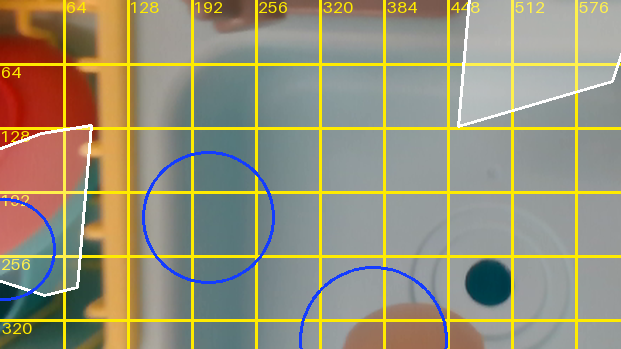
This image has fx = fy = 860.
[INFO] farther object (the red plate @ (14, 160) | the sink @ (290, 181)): The sink
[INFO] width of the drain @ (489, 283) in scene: 1.8 cm
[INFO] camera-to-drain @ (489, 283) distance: 32.1 cm
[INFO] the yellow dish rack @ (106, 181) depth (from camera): 25.8 cm
